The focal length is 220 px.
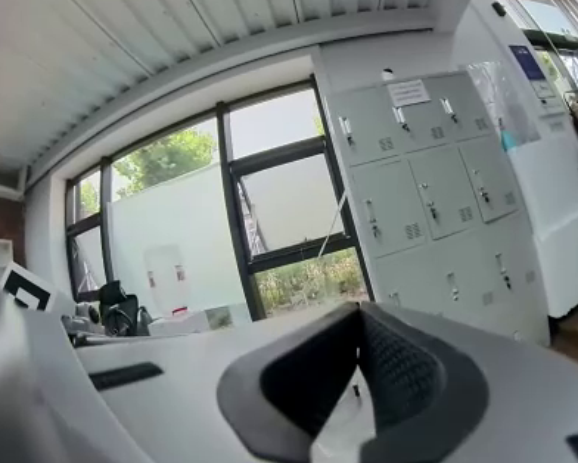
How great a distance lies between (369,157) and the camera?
3.190 feet

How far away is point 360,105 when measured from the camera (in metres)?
0.988

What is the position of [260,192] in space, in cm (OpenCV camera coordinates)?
(-25.8, -33.5, 198.7)

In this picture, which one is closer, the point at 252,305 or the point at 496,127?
the point at 496,127

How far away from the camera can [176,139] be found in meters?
2.229

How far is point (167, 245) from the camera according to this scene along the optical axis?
5.084ft

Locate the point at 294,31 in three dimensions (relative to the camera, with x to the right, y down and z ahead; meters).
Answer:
(-0.072, -1.625, 1.444)

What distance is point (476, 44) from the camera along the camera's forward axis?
1.102 m

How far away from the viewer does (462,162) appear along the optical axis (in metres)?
0.839

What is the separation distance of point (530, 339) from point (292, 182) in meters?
2.005

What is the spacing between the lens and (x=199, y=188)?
2064mm

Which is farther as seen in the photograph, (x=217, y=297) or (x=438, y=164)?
(x=217, y=297)

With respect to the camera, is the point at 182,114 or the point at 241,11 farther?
the point at 182,114

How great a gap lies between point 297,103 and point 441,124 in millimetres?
1402

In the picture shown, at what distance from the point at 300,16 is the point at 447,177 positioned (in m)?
1.767

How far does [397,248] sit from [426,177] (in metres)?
0.375

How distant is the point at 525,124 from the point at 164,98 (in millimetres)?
2968

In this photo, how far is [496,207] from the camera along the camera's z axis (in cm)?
78.6

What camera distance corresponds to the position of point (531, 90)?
941mm

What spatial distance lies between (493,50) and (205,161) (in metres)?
2.998

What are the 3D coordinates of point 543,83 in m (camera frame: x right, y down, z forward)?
(2.291, -1.356, 0.885)
